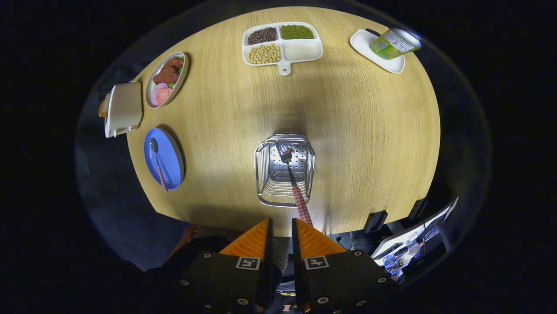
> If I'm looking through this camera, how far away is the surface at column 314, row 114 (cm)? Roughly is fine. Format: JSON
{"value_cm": 23}
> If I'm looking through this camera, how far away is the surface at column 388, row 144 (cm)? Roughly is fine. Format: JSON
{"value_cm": 23}
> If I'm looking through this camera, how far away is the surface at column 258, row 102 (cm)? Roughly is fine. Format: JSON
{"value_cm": 23}
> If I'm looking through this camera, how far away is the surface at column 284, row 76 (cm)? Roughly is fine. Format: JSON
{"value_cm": 21}
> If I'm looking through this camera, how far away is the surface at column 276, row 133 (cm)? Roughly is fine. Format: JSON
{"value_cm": 25}
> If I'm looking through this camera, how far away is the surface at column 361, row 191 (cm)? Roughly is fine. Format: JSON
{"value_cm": 27}
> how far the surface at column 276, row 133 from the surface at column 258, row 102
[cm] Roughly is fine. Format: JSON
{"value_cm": 7}
